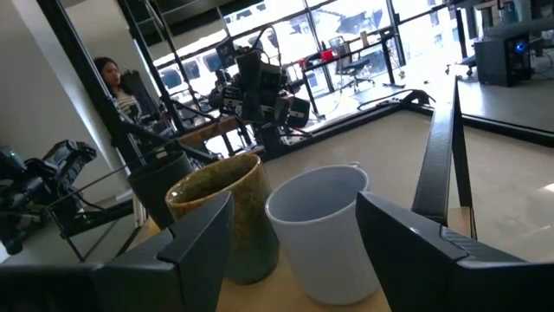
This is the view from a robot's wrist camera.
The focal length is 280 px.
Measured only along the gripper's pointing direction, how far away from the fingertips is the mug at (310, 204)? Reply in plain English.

Moving straight along its axis, the tool tip reaches the level of the mug at (310, 204) after 145 millimetres.

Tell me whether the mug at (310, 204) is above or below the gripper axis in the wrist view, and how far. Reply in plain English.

According to the wrist camera, the mug at (310, 204) sits relative to the claw's center line at 85 millimetres down.

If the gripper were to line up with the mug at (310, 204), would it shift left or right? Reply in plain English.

The mug at (310, 204) is positioned to the gripper's right.

